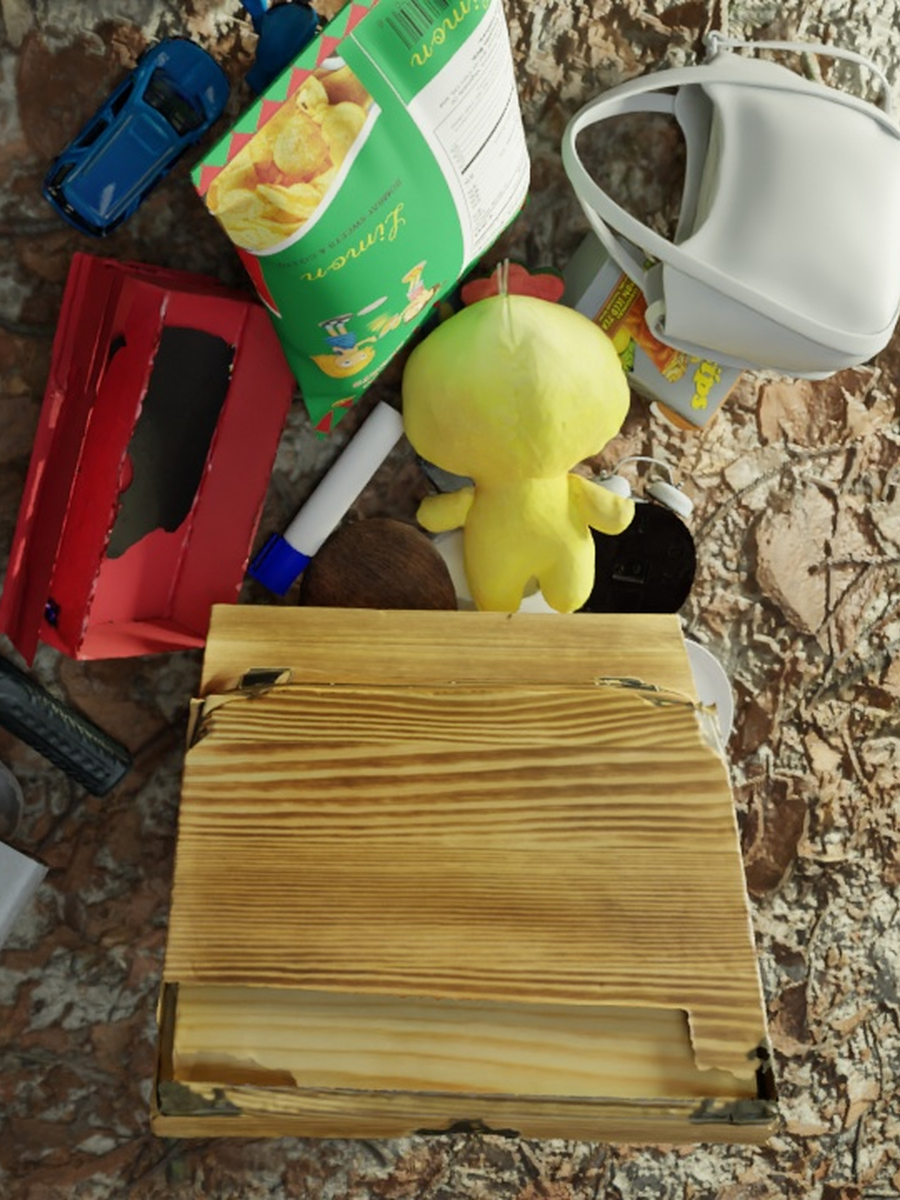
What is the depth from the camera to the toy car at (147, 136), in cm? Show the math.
Edges: (207, 53), (63, 218)
Physical span parallel to the image plane: about 11.9 cm
Apparent span = sqrt((207 - 63)^2 + (218 - 53)^2) = 219 px
Focal length: about 1530 px
Distance = focal length * physical span / apparent span = 1530 * 11.9 / 219 = 83.1 cm
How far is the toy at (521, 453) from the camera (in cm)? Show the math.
Edges: (503, 264), (517, 611)
Physical span parallel to the image plane: about 20.4 cm
Apparent span = sqrt((517 - 503)^2 + (611 - 264)^2) = 347 px
Distance = focal length * physical span / apparent span = 1530 * 20.4 / 347 = 89.9 cm
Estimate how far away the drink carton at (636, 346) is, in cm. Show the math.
Edges: (564, 267), (718, 410)
Physical span parallel to the image plane: about 13.1 cm
Apparent span = sqrt((718 - 564)^2 + (410 - 267)^2) = 210 px
Distance = focal length * physical span / apparent span = 1530 * 13.1 / 210 = 95.4 cm
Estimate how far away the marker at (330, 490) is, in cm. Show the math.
Edges: (396, 409), (261, 586)
Physical span parallel to the image plane: about 13.7 cm
Apparent span = sqrt((396 - 261)^2 + (586 - 409)^2) = 223 px
Distance = focal length * physical span / apparent span = 1530 * 13.7 / 223 = 94.0 cm
